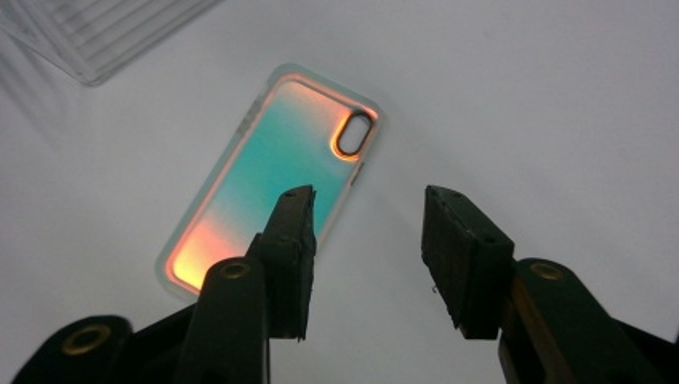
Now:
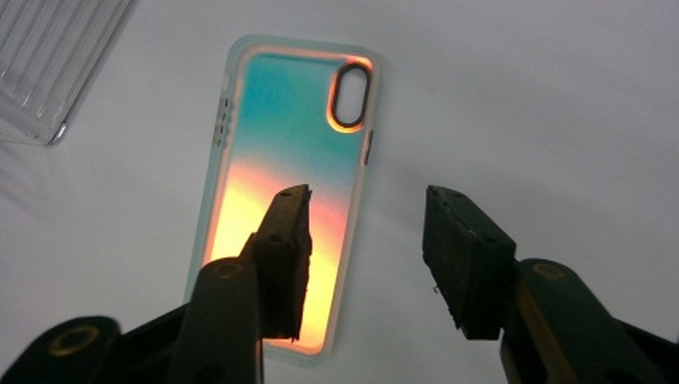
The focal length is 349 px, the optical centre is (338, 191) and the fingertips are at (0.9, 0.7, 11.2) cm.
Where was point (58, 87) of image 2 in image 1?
[118, 43]
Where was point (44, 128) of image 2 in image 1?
[89, 70]
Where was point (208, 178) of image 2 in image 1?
[220, 161]
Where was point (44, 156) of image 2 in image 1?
[77, 91]
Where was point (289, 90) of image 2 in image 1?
[308, 113]
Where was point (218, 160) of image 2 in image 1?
[234, 147]
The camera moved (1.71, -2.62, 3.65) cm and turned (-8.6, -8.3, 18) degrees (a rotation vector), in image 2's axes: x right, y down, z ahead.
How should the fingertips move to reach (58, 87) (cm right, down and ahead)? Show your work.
Same point in image 1: (118, 43)
Lens distortion: small
Without the rotation = (118, 43) rotated by (8.6, 8.3, -18) degrees = (131, 62)
Disparity in x = 131 - 58 = 73 px
Pixels from centre = 131 - 338 = -207 px
Depth = (focal length * move right - pixels from centre * move ahead) / disparity = (349 * 1.71 - (-207) * 3.65) / 73 = (596.79 - (-755.55)) / 73 = 1352.34 / 73 = 18.5 cm
Right of the camera: about -15.0 cm
Down from the camera: about -5.6 cm
Offset = (right, down, depth) - fingertips = (-15.0, -5.6, 18.5) - (0.9, 0.7, 11.2) = (-15.9, -6.3, 7.3) cm
Between the fingers? no
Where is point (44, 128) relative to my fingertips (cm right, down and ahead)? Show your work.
Same point in image 1: (89, 70)
Lens distortion: small
Without the rotation = (89, 70) rotated by (8.6, 8.3, -18) degrees = (118, 97)
Disparity in x = 118 - 44 = 74 px
Pixels from centre = 118 - 338 = -220 px
Depth = (focal length * move right - pixels from centre * move ahead) / disparity = (349 * 1.71 - (-220) * 3.65) / 74 = (596.79 - (-803)) / 74 = 1399.79 / 74 = 18.9 cm
Right of the camera: about -16.1 cm
Down from the camera: about -3.4 cm
Offset = (right, down, depth) - fingertips = (-16.1, -3.4, 18.9) - (0.9, 0.7, 11.2) = (-17.0, -4.1, 7.7) cm
Between the fingers? no
